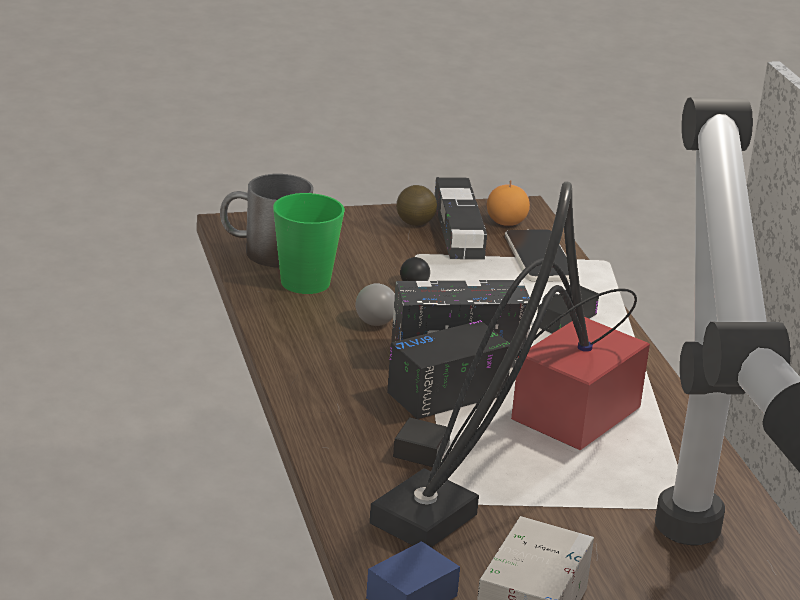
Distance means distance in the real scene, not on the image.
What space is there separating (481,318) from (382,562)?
0.467 m

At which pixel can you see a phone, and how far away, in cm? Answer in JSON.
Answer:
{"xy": [535, 249], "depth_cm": 249.6}

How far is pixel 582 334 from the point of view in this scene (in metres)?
2.078

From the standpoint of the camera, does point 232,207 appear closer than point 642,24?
Yes

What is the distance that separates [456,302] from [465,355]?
0.092 m

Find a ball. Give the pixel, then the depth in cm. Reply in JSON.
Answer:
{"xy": [416, 205], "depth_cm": 252.1}

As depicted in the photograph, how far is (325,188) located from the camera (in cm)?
460.6

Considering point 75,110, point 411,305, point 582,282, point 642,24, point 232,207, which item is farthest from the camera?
point 642,24

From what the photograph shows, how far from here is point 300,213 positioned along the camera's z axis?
2380mm

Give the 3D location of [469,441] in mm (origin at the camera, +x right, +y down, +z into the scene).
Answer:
(71, 145, 1874)

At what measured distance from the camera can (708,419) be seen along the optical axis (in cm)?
185.9

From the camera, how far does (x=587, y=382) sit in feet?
6.651

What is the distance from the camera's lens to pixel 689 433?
187.8 centimetres

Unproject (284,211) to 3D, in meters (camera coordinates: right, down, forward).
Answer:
(-0.149, -0.114, 2.364)

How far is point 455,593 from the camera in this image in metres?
1.812

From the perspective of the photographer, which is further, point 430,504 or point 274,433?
point 274,433

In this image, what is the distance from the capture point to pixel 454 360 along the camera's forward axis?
2094 mm

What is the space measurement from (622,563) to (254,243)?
762mm

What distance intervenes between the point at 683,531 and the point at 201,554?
147.5 centimetres
